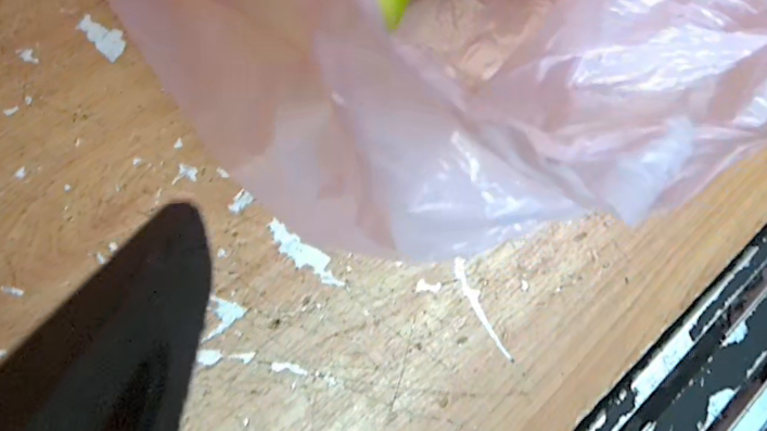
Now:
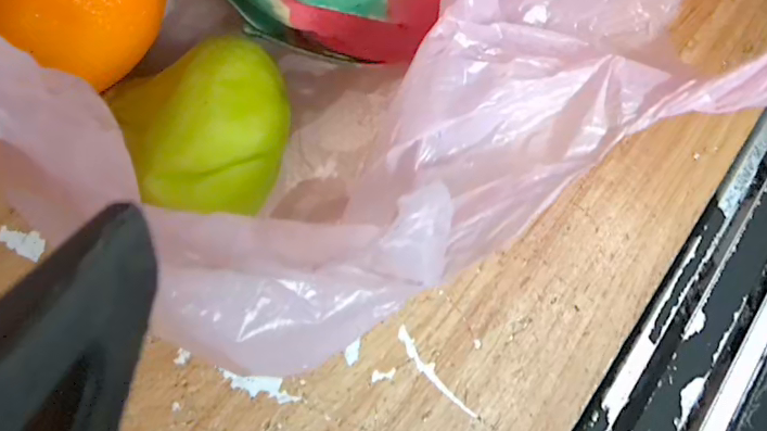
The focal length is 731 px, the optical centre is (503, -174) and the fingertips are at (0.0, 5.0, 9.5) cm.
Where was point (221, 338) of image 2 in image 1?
[395, 200]
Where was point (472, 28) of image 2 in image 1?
out of view
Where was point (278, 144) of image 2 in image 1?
[397, 14]
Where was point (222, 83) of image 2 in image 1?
out of view
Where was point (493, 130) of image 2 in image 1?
[651, 71]
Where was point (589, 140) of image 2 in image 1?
[758, 113]
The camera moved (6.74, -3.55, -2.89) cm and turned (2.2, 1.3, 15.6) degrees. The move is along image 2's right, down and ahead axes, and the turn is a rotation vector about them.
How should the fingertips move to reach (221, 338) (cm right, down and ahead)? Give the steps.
In image 1: (395, 200)
Lens distortion: small
Corrected for the turn = (395, 200) rotated by (-2.2, -1.3, -15.6) degrees = (487, 255)
Disparity in x = 487 - 221 = 266 px
Pixels from centre = 487 - 503 = -16 px
Depth = (focal length * move right - pixels from centre * move ahead) / disparity = (731 * 6.74 - (-16) * (-2.89)) / 266 = (4926.94 - 46.24) / 266 = 4880.7 / 266 = 18.3 cm
Right of the camera: about -7.1 cm
Down from the camera: about 12.0 cm
From the fingertips = (right, down, depth) - fingertips = (-7.1, 12.0, 18.3) - (0.0, 5.0, 9.5) = (-7.1, 7.0, 8.8) cm
Between the fingers? no
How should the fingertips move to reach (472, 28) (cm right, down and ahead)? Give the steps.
In image 1: out of view, so can't triangulate
Depth: about 28.8 cm
Right of the camera: about -1.2 cm
Down from the camera: about 7.5 cm
From the fingertips = (right, down, depth) - fingertips = (-1.2, 7.5, 28.8) - (0.0, 5.0, 9.5) = (-1.2, 2.5, 19.3) cm
Between the fingers? no
